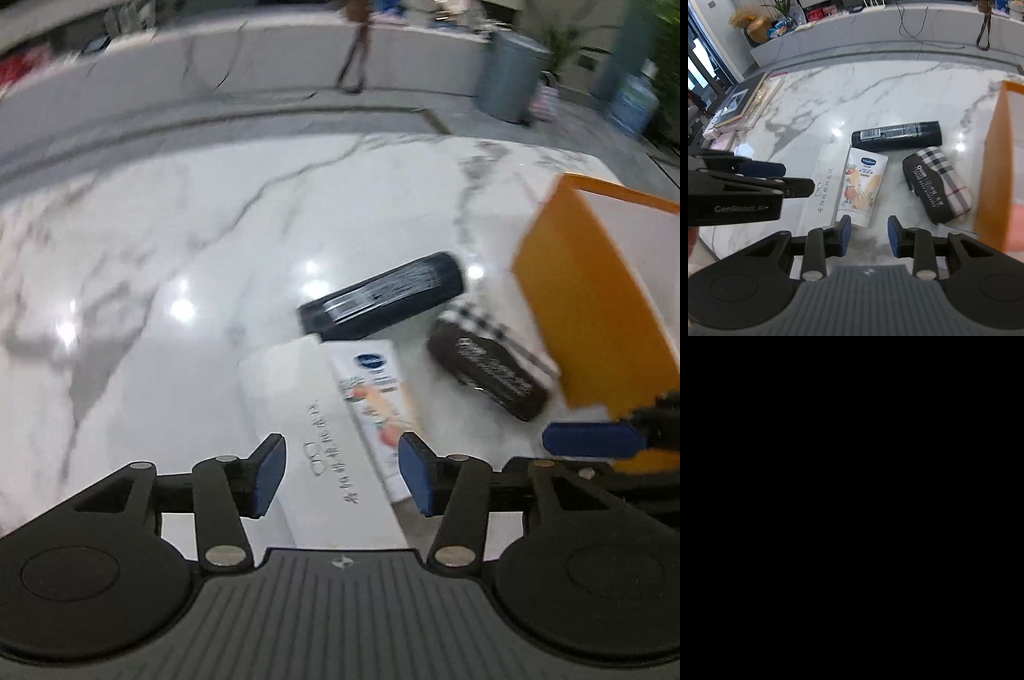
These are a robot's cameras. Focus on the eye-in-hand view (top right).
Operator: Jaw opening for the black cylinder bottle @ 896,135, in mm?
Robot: 37mm
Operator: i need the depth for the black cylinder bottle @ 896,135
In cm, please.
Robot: 27.6cm
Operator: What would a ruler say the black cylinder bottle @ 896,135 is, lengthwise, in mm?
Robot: 133mm
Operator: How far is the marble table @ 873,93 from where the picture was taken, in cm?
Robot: 38.6cm
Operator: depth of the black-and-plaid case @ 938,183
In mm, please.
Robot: 232mm
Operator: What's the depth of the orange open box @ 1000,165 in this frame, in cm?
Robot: 15.6cm
